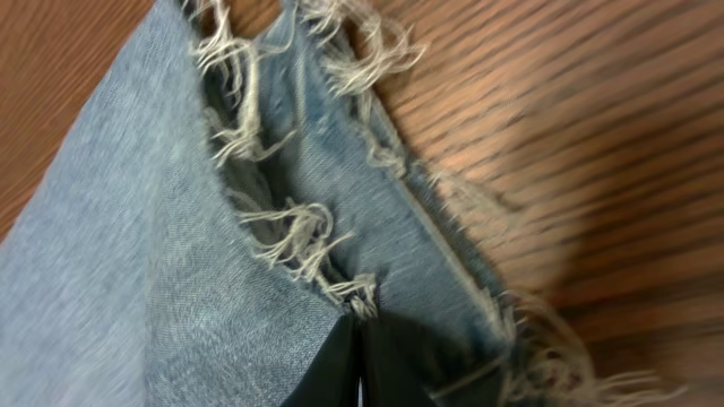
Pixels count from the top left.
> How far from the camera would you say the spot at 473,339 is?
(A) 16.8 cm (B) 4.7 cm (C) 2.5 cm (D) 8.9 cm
D
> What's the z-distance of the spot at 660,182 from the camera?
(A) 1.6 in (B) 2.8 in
B
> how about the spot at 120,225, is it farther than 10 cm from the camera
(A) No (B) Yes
B
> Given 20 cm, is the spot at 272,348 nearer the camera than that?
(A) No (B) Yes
B
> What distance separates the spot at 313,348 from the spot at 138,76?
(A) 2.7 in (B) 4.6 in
B
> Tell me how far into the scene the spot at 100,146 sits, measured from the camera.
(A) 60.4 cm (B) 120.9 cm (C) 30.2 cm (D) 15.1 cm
D
